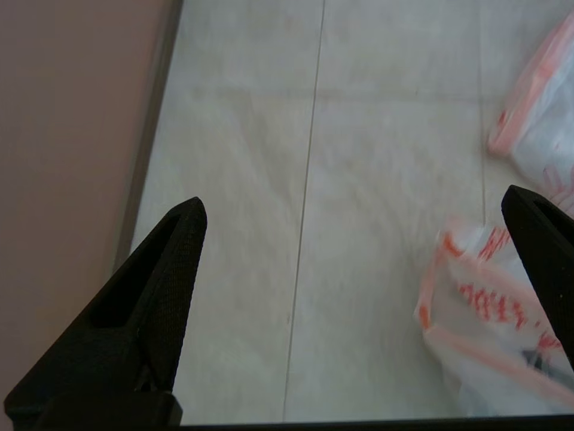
depth from camera for point (192, 393)
Use inches. Use a full sentence.
From the viewpoint of this photo, point (192, 393) is 24.8 inches away.
Please report the distance between the lens and point (313, 402). Use inches. Use a full sentence.
The photo places point (313, 402) at a depth of 23.3 inches.
Distance, point (500, 169) to point (439, 407)? Use inches. Use a full sentence.
From point (500, 169) to point (439, 407) it is 16.2 inches.
Looking at this photo, what's the depth of point (500, 169)? Use inches. Use a full sentence.
The camera sees point (500, 169) at a depth of 25.8 inches.
Check which of point (439, 407) and point (400, 152) is farther from the camera. Use a full sentence.
Between point (439, 407) and point (400, 152), the object deeper in the scene is point (400, 152).
